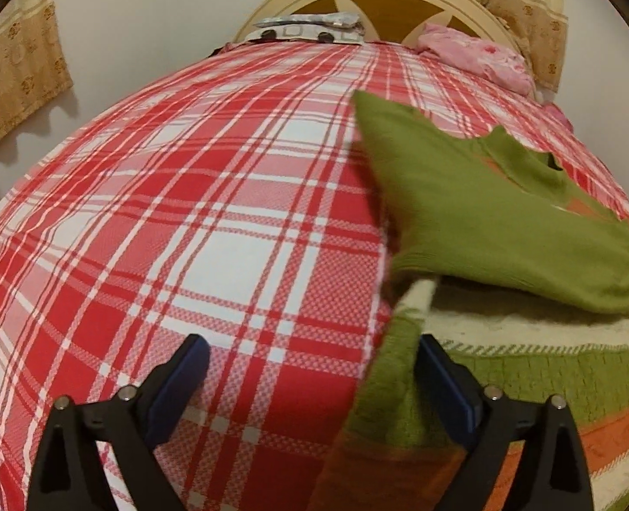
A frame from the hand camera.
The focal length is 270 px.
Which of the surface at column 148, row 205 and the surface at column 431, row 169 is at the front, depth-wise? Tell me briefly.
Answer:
Going with the surface at column 431, row 169.
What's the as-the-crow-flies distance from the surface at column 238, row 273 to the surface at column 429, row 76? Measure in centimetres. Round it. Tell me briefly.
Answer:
Around 69 centimetres.
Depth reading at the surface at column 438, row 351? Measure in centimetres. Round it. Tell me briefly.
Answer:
9 centimetres.
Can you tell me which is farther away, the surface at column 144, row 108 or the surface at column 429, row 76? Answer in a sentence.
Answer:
The surface at column 429, row 76 is the farther one.
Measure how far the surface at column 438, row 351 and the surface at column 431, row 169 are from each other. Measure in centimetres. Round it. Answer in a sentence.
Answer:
I get 10 centimetres.
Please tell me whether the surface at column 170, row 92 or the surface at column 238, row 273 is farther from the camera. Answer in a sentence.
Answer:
The more distant is the surface at column 170, row 92.
